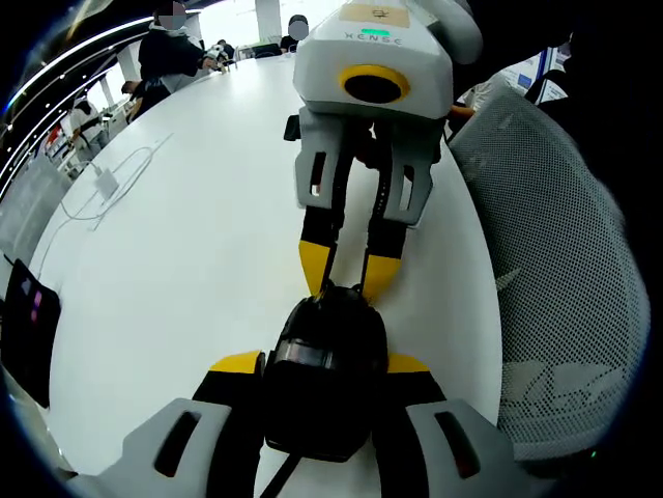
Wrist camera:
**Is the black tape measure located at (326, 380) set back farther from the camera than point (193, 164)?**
No.

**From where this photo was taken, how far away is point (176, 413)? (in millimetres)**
About 45 millimetres from the camera.

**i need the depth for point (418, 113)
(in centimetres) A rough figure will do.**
Point (418, 113) sits about 8 centimetres away.

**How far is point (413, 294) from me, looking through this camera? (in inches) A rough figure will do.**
That's 7 inches.

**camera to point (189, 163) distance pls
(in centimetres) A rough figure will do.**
Approximately 29 centimetres.

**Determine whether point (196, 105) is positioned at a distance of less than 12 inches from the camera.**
No.

